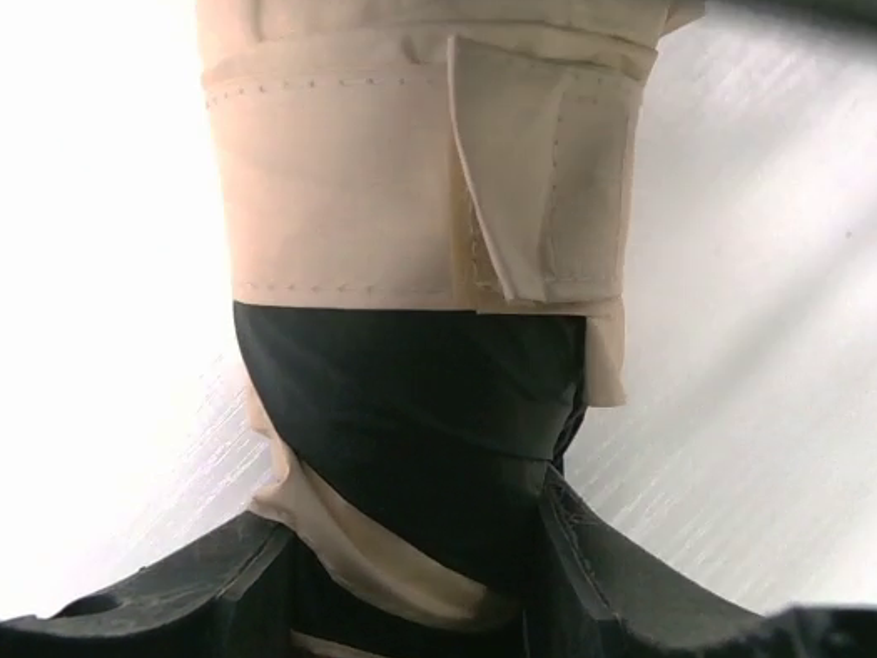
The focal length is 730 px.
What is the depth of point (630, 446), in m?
0.16
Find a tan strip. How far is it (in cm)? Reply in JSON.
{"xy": [380, 566], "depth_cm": 10.6}
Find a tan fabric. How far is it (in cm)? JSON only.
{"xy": [423, 102], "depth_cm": 8.9}
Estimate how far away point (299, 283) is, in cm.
10.0
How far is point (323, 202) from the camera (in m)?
0.10
